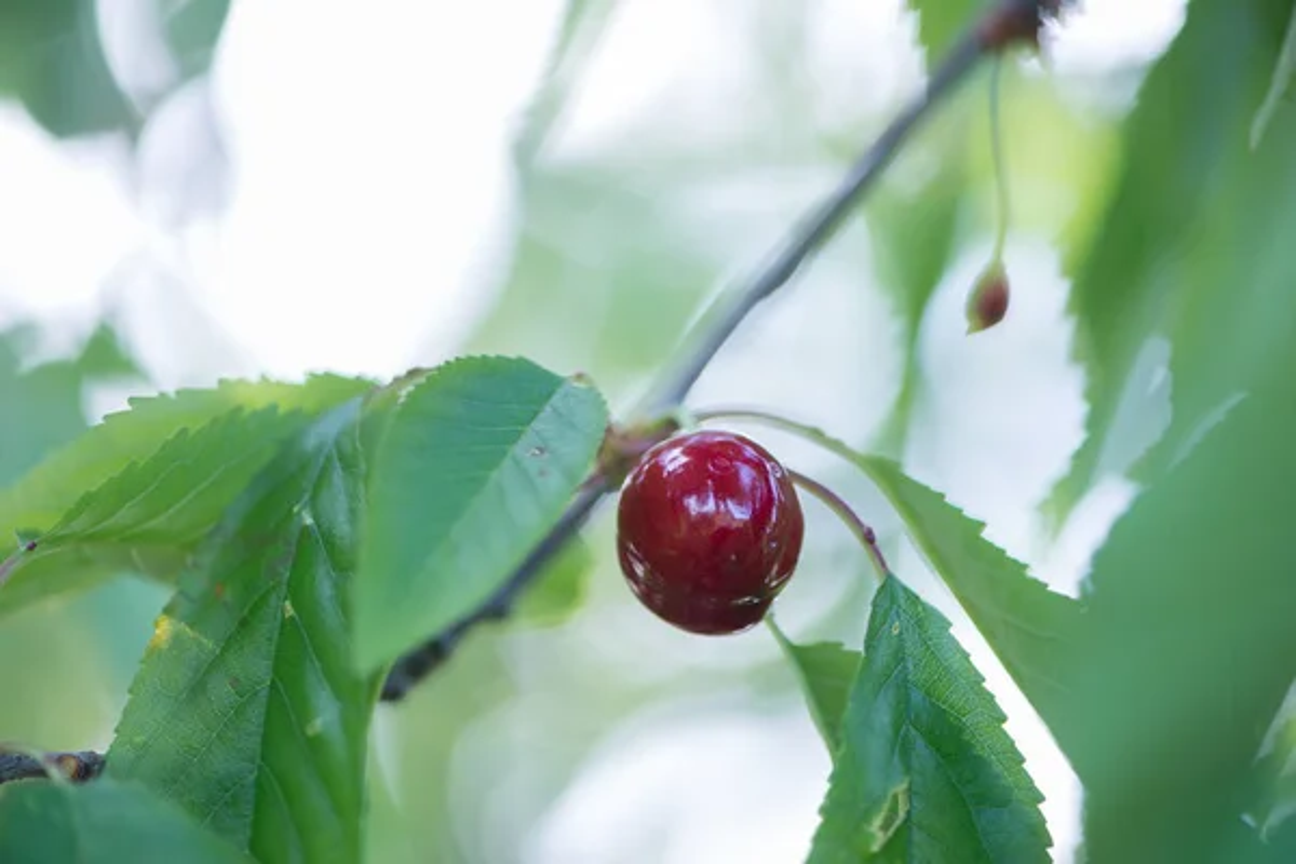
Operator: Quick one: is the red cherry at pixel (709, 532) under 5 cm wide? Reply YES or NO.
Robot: YES
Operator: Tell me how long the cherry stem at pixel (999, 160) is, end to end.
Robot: Lengthwise, the cherry stem at pixel (999, 160) comes in at around 3 cm.
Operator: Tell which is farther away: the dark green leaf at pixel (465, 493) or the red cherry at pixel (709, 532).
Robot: Looking at the dark green leaf at pixel (465, 493) and the red cherry at pixel (709, 532), the one further back is the red cherry.
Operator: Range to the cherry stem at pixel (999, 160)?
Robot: The cherry stem at pixel (999, 160) is at a depth of 30 cm.
